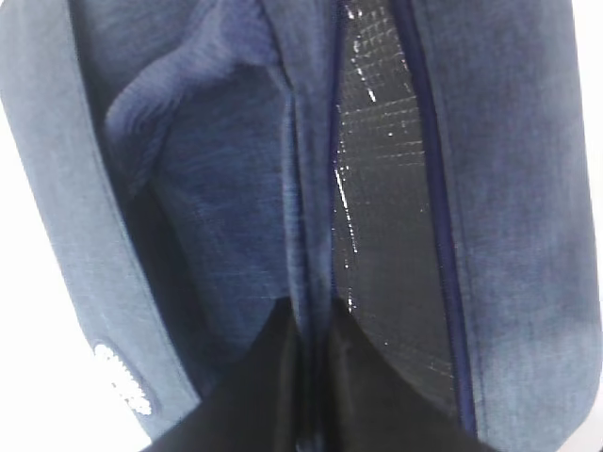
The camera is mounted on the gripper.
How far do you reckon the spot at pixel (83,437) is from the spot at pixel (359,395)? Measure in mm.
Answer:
243 mm.
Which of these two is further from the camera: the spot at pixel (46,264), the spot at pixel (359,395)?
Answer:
The spot at pixel (46,264).
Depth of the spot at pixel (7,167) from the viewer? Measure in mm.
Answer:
226 mm.
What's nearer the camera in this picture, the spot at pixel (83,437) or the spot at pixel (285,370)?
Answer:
The spot at pixel (285,370).
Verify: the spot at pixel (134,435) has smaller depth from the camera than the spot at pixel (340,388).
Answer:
No.
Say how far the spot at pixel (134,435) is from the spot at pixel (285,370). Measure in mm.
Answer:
231 mm.
